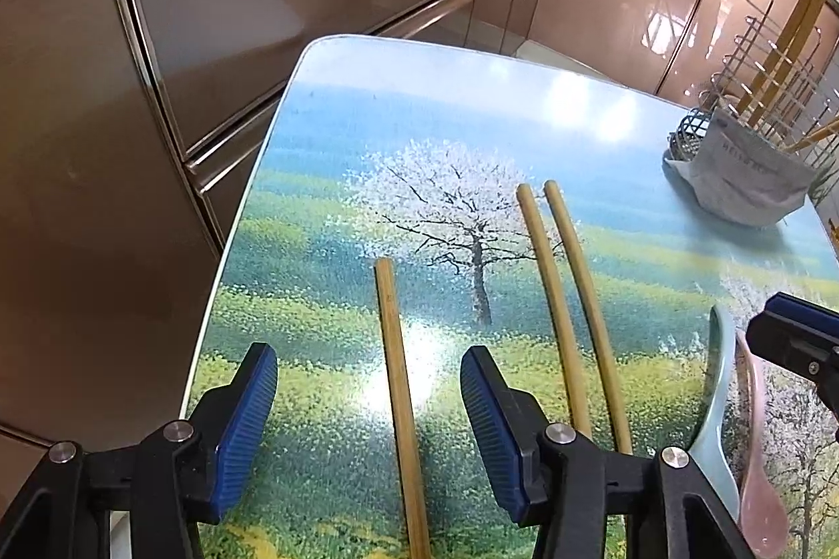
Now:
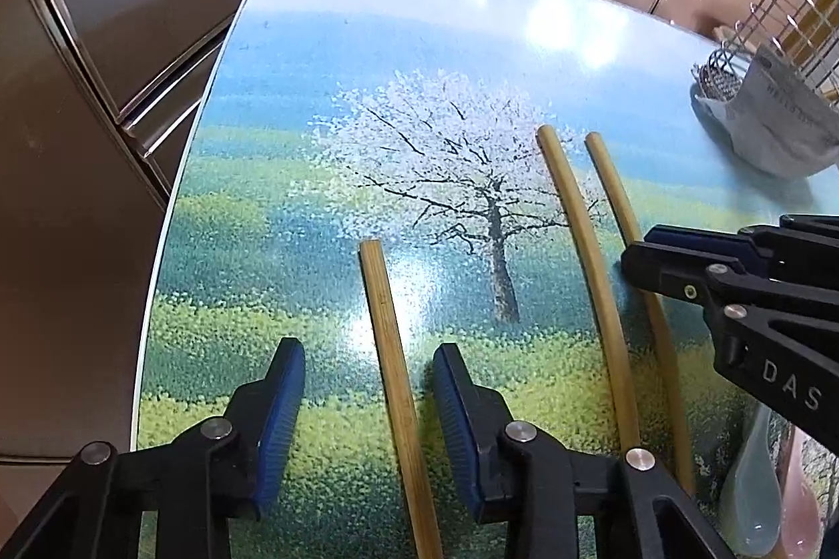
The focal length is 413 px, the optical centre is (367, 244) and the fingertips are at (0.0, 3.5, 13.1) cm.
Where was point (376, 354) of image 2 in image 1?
[382, 338]
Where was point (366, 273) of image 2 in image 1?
[378, 282]
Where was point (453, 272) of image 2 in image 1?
[443, 286]
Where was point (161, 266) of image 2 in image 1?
[225, 267]
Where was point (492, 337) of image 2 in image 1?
[469, 334]
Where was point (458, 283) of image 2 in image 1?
[446, 293]
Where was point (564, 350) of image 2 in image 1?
[526, 348]
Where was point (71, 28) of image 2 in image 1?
[157, 71]
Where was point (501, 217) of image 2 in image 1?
[482, 250]
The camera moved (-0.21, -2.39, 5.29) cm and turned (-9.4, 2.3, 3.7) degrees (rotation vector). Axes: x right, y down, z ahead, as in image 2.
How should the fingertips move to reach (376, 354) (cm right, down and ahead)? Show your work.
Same point in image 1: (382, 338)
Lens distortion: small
Corrected for the turn = (382, 338) rotated by (9.4, -2.3, -3.7) degrees = (369, 268)
Disparity in y = 268 - 354 = -86 px
Pixels from centre = 268 - 244 = 24 px
Depth = (focal length * move down - pixels from centre * move ahead) / disparity = (413 * (-2.39) - 24 * 5.29) / (-86) = (-987.07 - 126.96) / (-86) = -1114.03 / (-86) = 13.0 cm
Right of the camera = (x - centre x) * depth / focal length = (376 - 367) * 13.0 / 413 = 0.3 cm
Down from the camera = (y - centre y) * depth / focal length = (354 - 244) * 13.0 / 413 = 3.5 cm
Offset = (right, down, depth) - fingertips = (0.3, 3.5, 13.0) - (0.0, 3.5, 13.1) = (0.3, 0.0, -0.1) cm
Between the fingers? yes
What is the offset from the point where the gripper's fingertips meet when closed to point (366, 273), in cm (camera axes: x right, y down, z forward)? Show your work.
Same point in image 1: (378, 282)
Lens distortion: small
Corrected for the turn = (378, 282) rotated by (9.4, -2.3, -3.7) degrees = (362, 214)
Disparity in y = 214 - 273 = -59 px
Pixels from centre = 214 - 244 = -30 px
Depth = (focal length * move down - pixels from centre * move ahead) / disparity = (413 * (-2.39) - (-30) * 5.29) / (-59) = (-987.07 - (-158.7)) / (-59) = -828.37 / (-59) = 14.0 cm
Right of the camera = (x - centre x) * depth / focal length = (366 - 367) * 14.0 / 413 = 0.0 cm
Down from the camera = (y - centre y) * depth / focal length = (273 - 244) * 14.0 / 413 = 1.0 cm
Offset = (right, down, depth) - fingertips = (0.0, 1.0, 14.0) - (0.0, 3.5, 13.1) = (0.0, -2.5, 0.9) cm
Between the fingers? no
